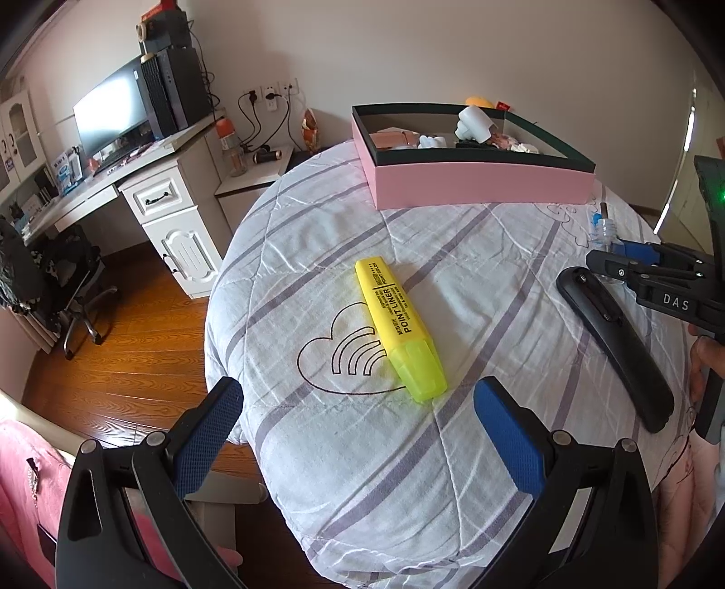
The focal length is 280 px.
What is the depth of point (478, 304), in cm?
17.2
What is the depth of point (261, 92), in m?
0.977
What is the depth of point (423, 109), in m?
0.371
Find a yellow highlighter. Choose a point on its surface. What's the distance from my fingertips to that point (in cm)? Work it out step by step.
Where the fingertips would meet: pixel (355, 370), depth ≈ 13.1 cm
Yellow highlighter: pixel (398, 333), depth ≈ 14.7 cm
Ahead = object depth − fingertip depth = 14.7 − 13.1 = 1.6 cm
Right of the fingertips ≈ 2.3 cm
Down from the fingertips ≈ -1.6 cm
Straight-line distance = √(ahead² + right² + down²) = √(1.6² + 2.3² + (-1.6)²) = 3.2 cm
